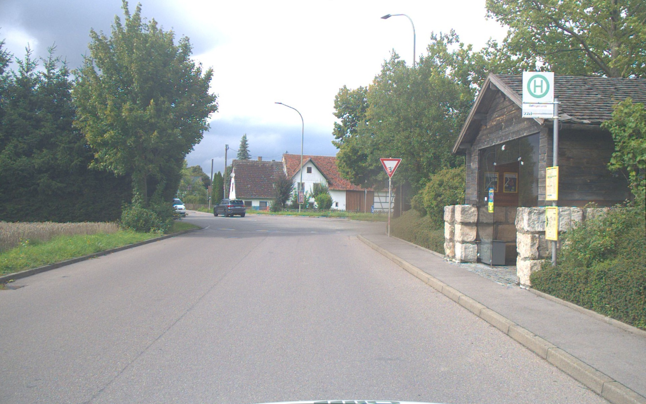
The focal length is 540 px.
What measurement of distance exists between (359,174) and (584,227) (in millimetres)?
36533

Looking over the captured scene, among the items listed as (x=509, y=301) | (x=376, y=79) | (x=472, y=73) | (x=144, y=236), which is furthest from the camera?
(x=376, y=79)

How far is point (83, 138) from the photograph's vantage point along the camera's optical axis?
27421 mm

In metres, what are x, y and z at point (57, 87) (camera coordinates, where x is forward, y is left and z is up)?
(27.46, 13.71, 5.37)

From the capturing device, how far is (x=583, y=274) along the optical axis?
697cm

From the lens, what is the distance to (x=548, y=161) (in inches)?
360

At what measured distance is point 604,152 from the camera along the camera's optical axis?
897 centimetres

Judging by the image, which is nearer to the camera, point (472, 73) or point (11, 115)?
point (472, 73)

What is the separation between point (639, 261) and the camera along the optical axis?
21.2ft

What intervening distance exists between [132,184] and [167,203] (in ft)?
6.35

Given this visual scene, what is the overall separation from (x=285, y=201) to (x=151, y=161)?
35.0 metres

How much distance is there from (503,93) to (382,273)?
4344mm

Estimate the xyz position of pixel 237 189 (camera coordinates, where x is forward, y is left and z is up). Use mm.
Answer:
(74805, 12511, 1291)

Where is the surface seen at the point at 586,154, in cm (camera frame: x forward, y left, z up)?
(898, -427, 69)

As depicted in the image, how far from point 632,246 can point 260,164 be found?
73279mm

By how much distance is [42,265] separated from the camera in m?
11.9

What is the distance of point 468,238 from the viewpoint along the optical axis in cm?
1280

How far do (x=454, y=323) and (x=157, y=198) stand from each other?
2025 centimetres

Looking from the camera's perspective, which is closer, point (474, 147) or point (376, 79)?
point (474, 147)

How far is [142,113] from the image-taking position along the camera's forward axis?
73.4ft

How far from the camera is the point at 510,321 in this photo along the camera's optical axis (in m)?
6.41

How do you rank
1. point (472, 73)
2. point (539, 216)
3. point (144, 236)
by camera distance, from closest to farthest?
1. point (539, 216)
2. point (472, 73)
3. point (144, 236)

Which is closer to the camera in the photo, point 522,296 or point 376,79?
point 522,296
